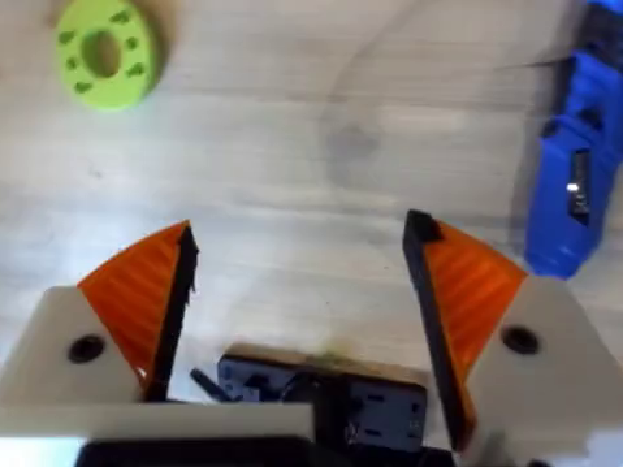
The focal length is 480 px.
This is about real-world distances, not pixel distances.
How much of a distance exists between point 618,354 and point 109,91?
1.530 ft

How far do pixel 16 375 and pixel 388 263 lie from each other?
0.304m

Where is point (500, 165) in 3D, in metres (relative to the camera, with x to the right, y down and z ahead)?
(0.143, -0.052, 0.368)

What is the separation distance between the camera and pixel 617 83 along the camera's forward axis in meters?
0.304

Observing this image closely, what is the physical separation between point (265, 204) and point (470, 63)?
0.195 m

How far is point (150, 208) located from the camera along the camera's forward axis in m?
0.438

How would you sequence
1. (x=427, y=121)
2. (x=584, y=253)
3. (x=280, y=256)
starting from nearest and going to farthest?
(x=584, y=253)
(x=427, y=121)
(x=280, y=256)

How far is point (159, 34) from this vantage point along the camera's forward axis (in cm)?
39.0

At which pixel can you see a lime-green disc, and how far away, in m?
[108,48], 0.395 m

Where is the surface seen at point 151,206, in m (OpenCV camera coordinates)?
(-0.149, -0.025, 0.437)

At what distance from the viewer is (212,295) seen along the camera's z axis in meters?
0.451

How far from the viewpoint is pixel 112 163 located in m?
0.433

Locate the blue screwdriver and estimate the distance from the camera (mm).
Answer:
(591, 130), 314 mm

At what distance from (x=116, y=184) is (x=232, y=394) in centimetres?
23.3

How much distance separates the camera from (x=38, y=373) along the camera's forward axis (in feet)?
0.487

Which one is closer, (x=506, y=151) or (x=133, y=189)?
(x=506, y=151)

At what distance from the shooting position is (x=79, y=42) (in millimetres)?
385

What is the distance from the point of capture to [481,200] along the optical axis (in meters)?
0.378

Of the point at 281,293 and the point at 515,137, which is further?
the point at 281,293
